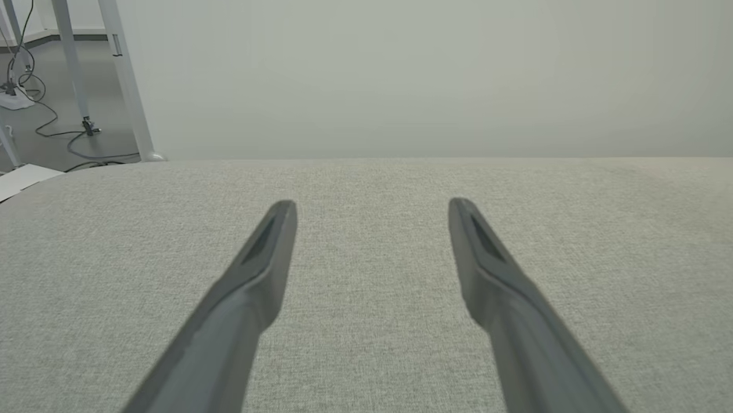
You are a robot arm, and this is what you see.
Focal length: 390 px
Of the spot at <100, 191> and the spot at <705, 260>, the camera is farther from the spot at <100, 191>.
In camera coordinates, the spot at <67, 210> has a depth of 33 cm.
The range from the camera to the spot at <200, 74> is 58 cm.
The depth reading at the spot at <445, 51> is 57 cm.
